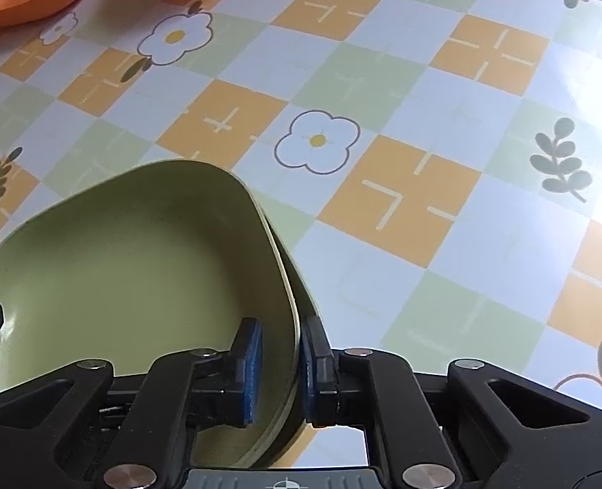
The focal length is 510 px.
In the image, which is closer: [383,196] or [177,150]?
[383,196]

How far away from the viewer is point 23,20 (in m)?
0.387

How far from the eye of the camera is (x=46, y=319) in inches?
7.28

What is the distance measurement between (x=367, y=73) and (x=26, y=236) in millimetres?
199

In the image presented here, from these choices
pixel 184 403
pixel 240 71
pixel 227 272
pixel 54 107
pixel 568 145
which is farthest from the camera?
pixel 54 107

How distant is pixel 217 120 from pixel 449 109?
12.9 centimetres

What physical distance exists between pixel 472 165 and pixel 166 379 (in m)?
0.193

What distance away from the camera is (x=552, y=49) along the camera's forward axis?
0.259 metres

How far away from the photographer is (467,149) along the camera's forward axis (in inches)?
9.39

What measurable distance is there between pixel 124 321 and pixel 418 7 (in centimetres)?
25.9

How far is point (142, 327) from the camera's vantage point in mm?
176

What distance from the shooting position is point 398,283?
21.4cm

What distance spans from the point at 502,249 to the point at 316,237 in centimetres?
8.4

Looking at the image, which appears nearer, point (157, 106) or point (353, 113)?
point (353, 113)

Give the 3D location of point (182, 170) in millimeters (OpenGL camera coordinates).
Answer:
(-44, 27, -184)

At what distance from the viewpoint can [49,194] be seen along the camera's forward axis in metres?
0.281

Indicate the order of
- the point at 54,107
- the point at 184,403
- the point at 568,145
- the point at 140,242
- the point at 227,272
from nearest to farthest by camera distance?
the point at 184,403 < the point at 227,272 < the point at 140,242 < the point at 568,145 < the point at 54,107

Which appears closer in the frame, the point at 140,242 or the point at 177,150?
the point at 140,242

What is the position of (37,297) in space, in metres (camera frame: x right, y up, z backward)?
(-0.109, -0.024, -0.190)

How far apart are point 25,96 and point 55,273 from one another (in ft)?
0.734

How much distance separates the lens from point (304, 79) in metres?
0.283

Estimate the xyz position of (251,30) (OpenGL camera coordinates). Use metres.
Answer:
(-0.032, 0.141, -0.315)

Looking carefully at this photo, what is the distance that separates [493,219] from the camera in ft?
0.717
